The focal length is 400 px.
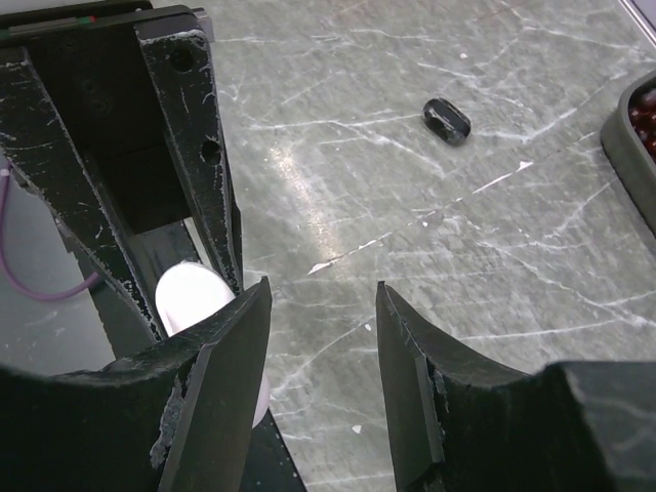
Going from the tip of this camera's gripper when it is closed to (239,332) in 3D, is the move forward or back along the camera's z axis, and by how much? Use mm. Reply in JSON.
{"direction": "back", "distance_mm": 45}

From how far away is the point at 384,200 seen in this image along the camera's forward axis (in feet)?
1.618

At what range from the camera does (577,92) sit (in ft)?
1.838

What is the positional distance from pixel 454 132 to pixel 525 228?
0.486 feet

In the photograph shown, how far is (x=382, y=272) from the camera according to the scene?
0.470 meters

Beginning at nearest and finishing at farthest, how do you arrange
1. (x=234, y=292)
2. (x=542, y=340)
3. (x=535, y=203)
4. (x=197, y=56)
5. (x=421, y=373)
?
(x=421, y=373) < (x=197, y=56) < (x=234, y=292) < (x=542, y=340) < (x=535, y=203)

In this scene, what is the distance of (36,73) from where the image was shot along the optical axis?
0.388 feet

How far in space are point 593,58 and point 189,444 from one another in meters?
0.715

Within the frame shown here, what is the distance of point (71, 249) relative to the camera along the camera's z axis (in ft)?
1.450

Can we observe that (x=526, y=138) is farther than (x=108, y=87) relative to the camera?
Yes

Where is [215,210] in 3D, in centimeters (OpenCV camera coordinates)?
(-4.6, -1.3, 15.6)

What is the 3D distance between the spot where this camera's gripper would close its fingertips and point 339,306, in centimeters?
31.1

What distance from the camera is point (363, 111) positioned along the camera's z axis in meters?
0.523

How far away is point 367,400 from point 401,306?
0.349 metres

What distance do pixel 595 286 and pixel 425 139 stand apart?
276mm

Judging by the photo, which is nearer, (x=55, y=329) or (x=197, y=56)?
(x=197, y=56)

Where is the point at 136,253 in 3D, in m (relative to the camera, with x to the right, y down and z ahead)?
(-0.075, 0.004, 0.152)

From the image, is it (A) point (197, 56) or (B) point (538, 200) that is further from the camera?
(B) point (538, 200)

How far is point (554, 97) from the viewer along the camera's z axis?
0.555 meters

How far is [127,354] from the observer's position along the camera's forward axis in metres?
0.420

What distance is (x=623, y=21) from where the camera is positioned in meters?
0.602

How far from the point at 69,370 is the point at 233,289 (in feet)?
1.185

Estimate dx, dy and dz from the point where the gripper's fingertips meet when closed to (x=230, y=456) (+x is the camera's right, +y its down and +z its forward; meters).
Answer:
(-0.020, 0.033, -0.052)

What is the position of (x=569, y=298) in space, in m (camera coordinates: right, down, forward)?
(0.282, 0.066, 0.482)

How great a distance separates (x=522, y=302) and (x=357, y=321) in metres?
0.199

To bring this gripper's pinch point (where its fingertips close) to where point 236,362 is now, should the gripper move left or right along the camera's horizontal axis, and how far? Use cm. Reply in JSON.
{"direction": "left", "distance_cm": 2.0}

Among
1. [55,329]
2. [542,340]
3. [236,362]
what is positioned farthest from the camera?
[542,340]
